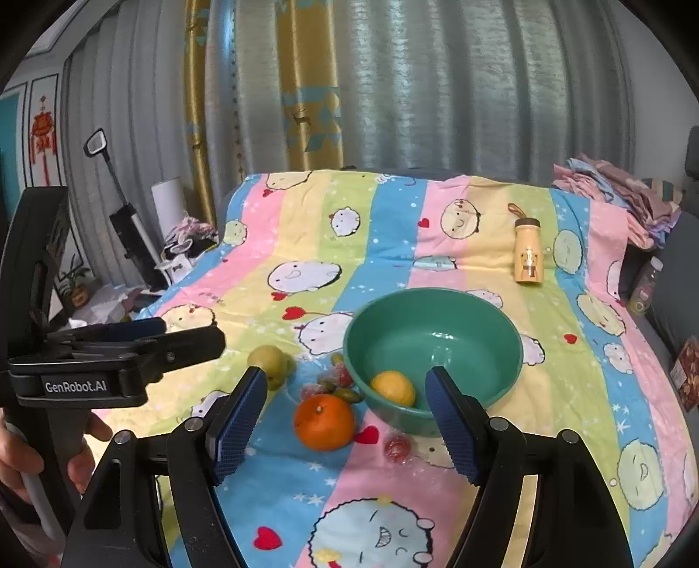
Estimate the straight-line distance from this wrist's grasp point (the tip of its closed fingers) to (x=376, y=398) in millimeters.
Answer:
118

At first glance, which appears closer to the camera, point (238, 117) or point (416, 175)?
point (416, 175)

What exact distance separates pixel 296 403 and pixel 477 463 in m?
0.284

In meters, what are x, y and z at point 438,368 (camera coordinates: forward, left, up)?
(0.110, -0.040, -0.031)

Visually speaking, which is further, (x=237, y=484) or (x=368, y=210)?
(x=368, y=210)

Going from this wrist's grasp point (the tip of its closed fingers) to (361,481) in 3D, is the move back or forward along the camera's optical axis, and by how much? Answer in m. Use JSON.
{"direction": "forward", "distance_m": 0.090}

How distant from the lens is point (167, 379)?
1.143 ft

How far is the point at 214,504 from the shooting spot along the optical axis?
0.148ft

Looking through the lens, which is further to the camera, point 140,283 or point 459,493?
point 140,283

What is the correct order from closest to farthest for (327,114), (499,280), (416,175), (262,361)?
(262,361), (499,280), (416,175), (327,114)

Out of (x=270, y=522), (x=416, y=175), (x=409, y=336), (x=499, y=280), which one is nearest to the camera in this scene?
(x=270, y=522)

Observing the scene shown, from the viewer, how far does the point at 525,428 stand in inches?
9.35

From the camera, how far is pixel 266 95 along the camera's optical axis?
870mm

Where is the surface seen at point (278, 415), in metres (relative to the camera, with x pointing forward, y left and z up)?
(0.300, 0.083, -0.142)

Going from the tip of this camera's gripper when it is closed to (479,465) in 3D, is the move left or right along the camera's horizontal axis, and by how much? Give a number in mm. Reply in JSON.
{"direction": "right", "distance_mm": 38}

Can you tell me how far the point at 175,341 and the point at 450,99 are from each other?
1.089 meters

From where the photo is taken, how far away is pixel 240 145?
0.978 metres

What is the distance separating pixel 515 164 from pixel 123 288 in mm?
2533

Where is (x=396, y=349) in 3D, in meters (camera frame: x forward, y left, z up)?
(0.376, -0.071, -0.072)

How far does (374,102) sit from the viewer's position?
31.96 inches

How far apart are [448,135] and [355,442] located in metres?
1.018

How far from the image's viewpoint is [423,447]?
24.9cm

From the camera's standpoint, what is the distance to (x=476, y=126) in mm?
800

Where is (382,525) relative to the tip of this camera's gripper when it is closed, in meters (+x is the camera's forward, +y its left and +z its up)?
(0.047, -0.030, -0.167)

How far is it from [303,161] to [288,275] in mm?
620

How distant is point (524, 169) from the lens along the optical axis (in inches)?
32.58

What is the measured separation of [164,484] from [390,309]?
37.4 cm
